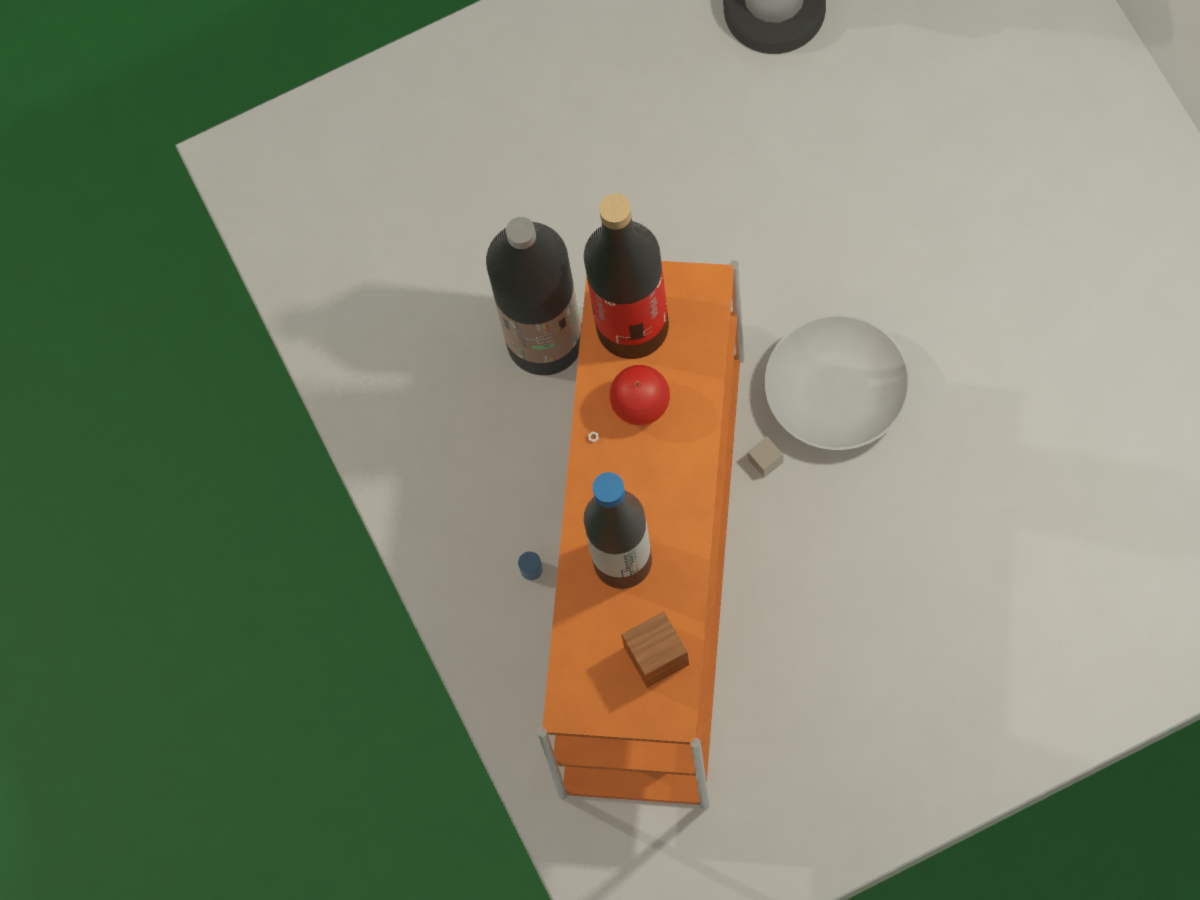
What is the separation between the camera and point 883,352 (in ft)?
11.561

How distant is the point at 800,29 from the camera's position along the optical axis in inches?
143.67

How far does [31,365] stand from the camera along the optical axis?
4.348 metres

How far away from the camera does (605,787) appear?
3.391 meters

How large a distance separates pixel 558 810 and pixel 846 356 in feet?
1.989

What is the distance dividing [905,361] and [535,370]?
415 mm

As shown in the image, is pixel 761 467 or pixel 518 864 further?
pixel 518 864

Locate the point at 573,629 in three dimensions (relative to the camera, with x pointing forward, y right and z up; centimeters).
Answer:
(317.8, -2.7, -18.1)

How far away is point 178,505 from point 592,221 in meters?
0.916

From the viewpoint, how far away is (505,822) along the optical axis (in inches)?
161.00

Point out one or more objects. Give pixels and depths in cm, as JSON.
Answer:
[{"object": "bottle", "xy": [617, 533], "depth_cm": 304.3}]

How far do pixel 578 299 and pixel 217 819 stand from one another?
37.87 inches

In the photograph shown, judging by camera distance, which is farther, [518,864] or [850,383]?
[518,864]

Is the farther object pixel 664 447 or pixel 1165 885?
pixel 1165 885

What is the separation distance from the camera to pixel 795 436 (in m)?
3.479

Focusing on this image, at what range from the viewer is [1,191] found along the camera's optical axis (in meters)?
4.440

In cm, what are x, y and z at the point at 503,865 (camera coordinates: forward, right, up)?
(407.1, -12.4, -53.6)

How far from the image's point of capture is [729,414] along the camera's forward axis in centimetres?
352.4
